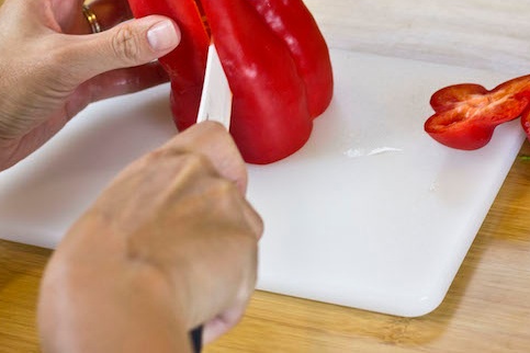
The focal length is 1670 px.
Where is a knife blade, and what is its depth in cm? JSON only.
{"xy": [215, 92], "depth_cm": 71.4}
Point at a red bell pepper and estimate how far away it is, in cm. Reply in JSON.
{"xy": [237, 21], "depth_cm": 74.6}
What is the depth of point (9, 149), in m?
0.780
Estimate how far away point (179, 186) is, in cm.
61.6
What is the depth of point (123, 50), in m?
0.733
